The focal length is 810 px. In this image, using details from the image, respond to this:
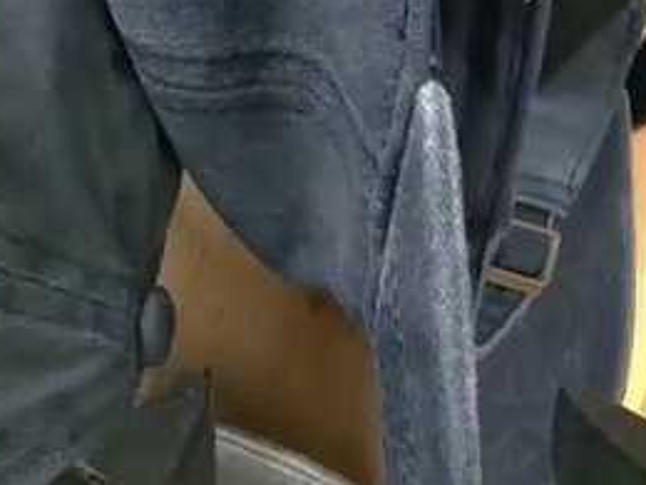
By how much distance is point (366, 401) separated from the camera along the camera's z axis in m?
0.225

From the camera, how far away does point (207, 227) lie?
0.211m

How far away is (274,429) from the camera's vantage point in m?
0.214

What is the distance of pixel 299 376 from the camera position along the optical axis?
0.217 metres

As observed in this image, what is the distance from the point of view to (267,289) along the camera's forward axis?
0.710ft

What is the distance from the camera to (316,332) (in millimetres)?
221

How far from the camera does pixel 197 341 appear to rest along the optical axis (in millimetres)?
207

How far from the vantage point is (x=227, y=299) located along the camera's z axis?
0.211m
